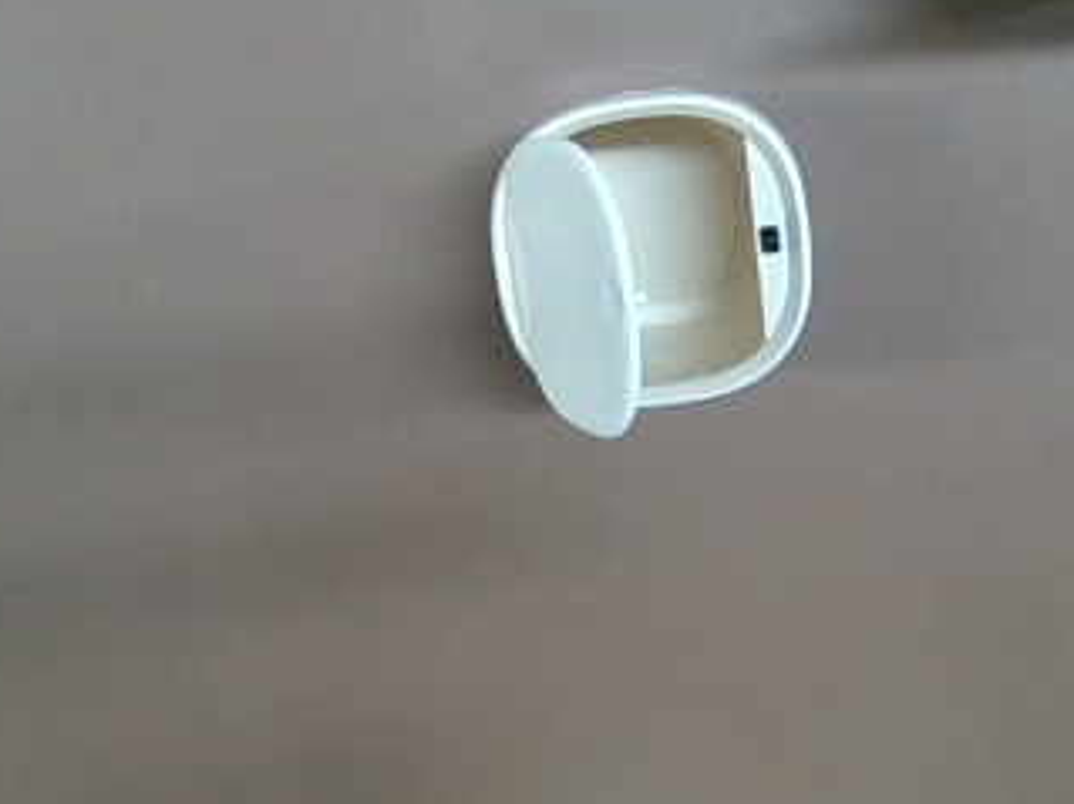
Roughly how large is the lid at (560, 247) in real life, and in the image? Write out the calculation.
True size ≈ 12.4 cm
Opposite edges: (547, 140), (585, 433)
Size in pixels = √((585 − 547)² + (433 − 140)²) = 295 px
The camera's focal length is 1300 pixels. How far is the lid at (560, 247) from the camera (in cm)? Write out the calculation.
Distance = focal length × true size / size in pixels = 1300 × 12.4 / 295 = 54.6 cm
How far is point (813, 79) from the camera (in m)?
0.663
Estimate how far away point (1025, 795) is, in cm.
76.2
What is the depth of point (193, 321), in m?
0.693
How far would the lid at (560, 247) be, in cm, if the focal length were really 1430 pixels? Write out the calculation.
Distance = focal length × true size / size in pixels = 1430 × 12.4 / 295 = 60.1 cm
